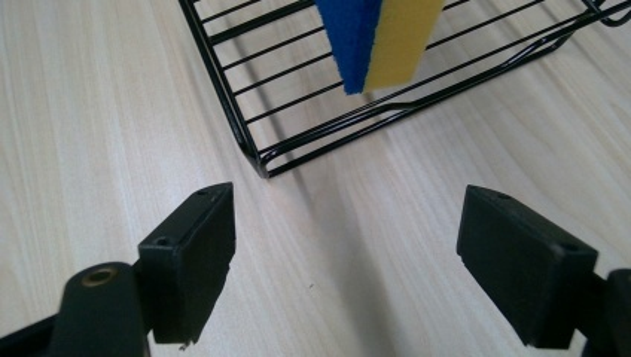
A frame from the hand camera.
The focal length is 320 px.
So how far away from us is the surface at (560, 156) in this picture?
0.180 m.

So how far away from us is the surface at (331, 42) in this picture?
0.161 m.

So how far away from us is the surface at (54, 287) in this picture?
0.174 m.

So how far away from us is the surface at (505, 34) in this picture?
0.207 m.

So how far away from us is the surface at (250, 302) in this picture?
0.166 m.

